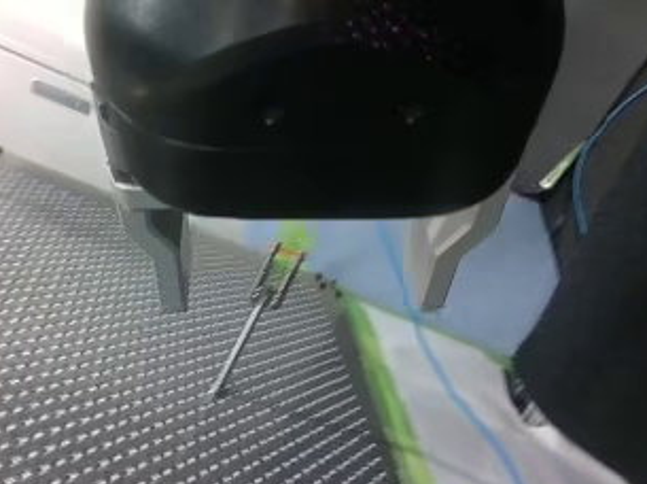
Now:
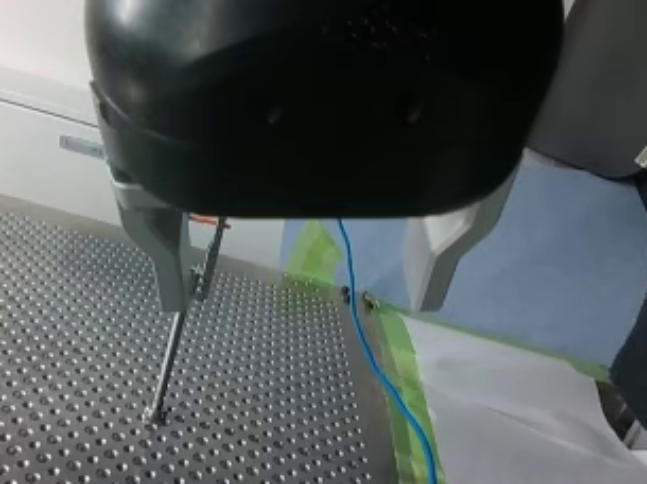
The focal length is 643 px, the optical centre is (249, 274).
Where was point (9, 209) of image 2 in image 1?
[30, 174]
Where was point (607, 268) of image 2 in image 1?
[512, 271]
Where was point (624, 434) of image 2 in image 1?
[521, 413]
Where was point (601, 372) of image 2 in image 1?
[504, 361]
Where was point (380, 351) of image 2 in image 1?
[356, 337]
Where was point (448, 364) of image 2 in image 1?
[404, 350]
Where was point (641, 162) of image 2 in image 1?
[546, 183]
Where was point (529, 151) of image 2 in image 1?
hidden
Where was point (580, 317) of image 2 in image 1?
[489, 311]
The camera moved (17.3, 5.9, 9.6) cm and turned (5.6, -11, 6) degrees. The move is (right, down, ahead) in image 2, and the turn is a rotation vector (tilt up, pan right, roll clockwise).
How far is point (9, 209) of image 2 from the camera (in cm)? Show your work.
Match in image 1: (30, 174)
Lens distortion: small
With the camera's turn undone = (30, 174) rotated by (-5.6, 11, -6) degrees = (157, 257)
Disparity in x = 157 - 9 = 148 px
Pixels from centre = 157 - 249 = -92 px
Depth = (focal length * move right - pixels from centre * move ahead) / disparity = (643 * 17.3 - (-92) * 9.6) / 148 = (11123.9 - (-883.2)) / 148 = 12007.1 / 148 = 81.1 cm
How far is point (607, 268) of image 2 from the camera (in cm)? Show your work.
Match in image 1: (512, 271)
Lens distortion: small
With the camera's turn undone = (512, 271) rotated by (-5.6, 11, -6) degrees = (673, 300)
Disparity in x = 673 - 607 = 66 px
Pixels from centre = 673 - 249 = 424 px
Depth = (focal length * move right - pixels from centre * move ahead) / disparity = (643 * 17.3 - 424 * 9.6) / 66 = (11123.9 - 4070.4) / 66 = 7053.5 / 66 = 106.9 cm
